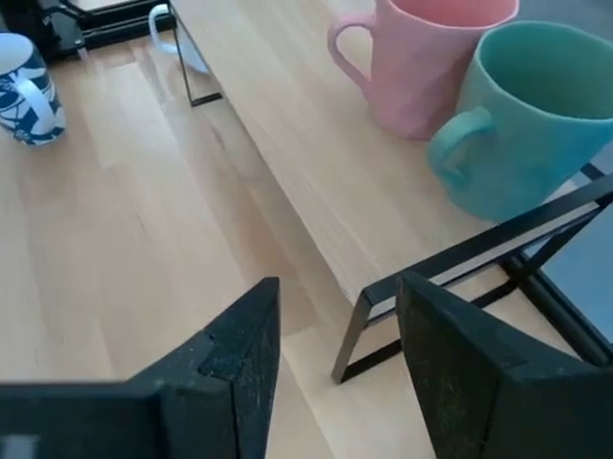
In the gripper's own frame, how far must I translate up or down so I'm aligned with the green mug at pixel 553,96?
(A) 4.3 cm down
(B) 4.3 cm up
(B) 4.3 cm up
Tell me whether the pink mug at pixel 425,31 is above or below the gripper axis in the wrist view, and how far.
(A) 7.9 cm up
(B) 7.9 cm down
(A) 7.9 cm up
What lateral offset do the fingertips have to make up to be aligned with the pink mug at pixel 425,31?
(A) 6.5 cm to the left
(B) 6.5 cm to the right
(B) 6.5 cm to the right
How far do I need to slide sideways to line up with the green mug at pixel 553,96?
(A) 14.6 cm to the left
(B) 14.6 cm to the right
(B) 14.6 cm to the right
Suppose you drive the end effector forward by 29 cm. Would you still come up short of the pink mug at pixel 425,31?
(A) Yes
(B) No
(B) No
